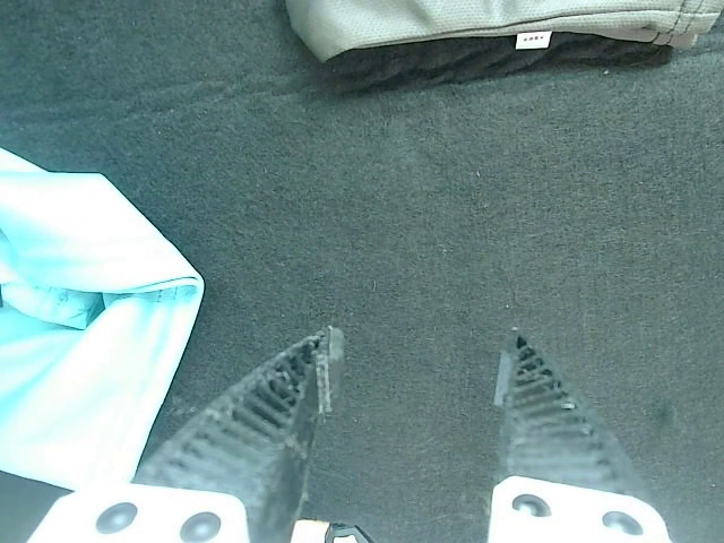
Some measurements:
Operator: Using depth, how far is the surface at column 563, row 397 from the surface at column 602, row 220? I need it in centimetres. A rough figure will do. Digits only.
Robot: 16
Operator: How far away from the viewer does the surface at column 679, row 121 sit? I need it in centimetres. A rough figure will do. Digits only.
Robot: 23
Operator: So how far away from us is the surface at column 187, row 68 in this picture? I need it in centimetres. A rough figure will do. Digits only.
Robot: 23
